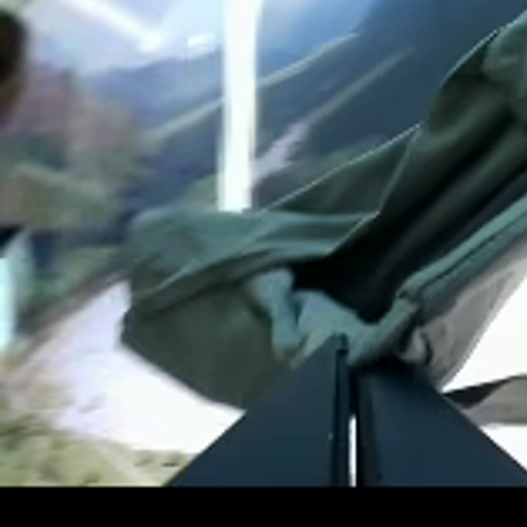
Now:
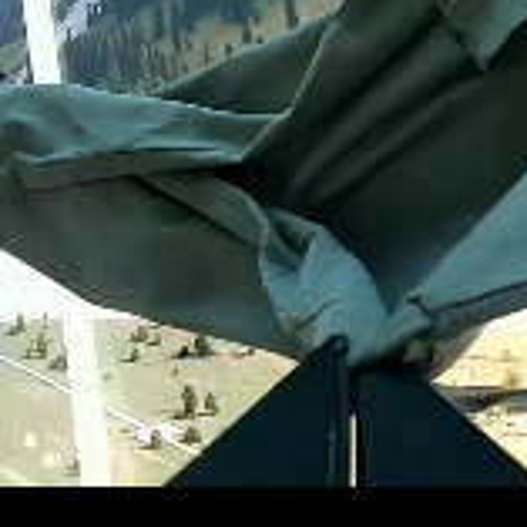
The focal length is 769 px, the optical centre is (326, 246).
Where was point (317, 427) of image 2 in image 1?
on the gripper
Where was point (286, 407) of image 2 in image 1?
on the gripper
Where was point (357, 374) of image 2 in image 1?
on the gripper
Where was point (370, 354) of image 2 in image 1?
on the gripper
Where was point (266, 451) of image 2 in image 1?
on the gripper
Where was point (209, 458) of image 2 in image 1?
on the gripper
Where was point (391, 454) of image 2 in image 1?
on the gripper
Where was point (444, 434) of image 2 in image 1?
on the gripper
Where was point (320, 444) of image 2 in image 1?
on the gripper
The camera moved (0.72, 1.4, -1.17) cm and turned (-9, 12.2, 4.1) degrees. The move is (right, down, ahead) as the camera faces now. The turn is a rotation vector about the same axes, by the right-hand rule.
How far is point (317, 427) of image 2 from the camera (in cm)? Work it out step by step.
Match in image 1: it moves with the camera, so can't triangulate
Estimated depth ≈ 11.8 cm
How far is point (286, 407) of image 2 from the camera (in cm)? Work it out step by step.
Match in image 1: it moves with the camera, so can't triangulate
Estimated depth ≈ 12.5 cm
